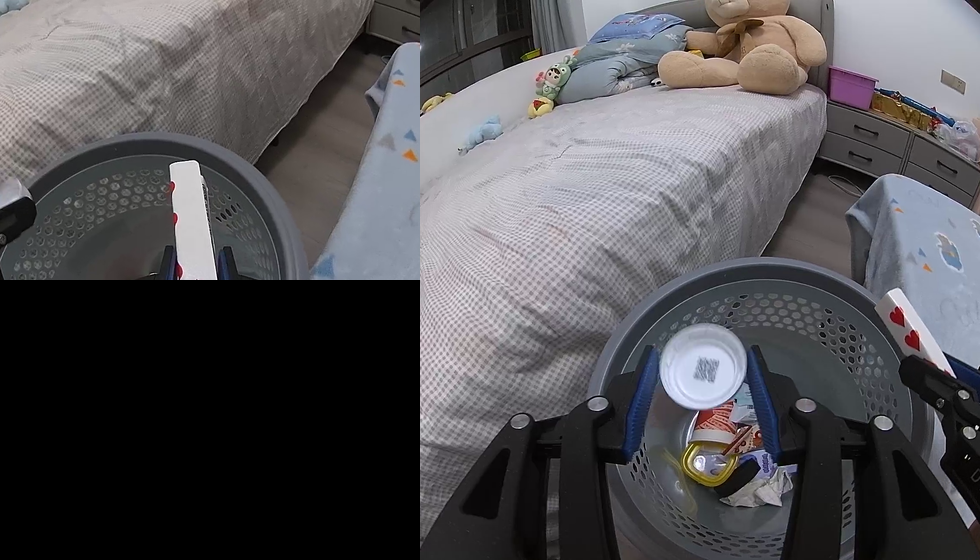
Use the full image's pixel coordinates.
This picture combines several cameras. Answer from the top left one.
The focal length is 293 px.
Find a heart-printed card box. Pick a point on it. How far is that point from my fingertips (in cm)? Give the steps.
Where the fingertips would meet: pixel (199, 262), depth: about 12.9 cm
Heart-printed card box: pixel (193, 238), depth: about 11.3 cm
Ahead = object depth - fingertip depth = 11.3 - 12.9 = -1.6 cm
Right of the fingertips: about -0.2 cm
Down from the fingertips: about -1.4 cm
Straight-line distance = sqrt(ahead^2 + right^2 + down^2) = sqrt((-1.6)^2 + (-0.2)^2 + (-1.4)^2) = 2.1 cm
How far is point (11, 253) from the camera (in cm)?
23.1
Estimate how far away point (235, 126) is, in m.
0.559
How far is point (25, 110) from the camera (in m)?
0.291
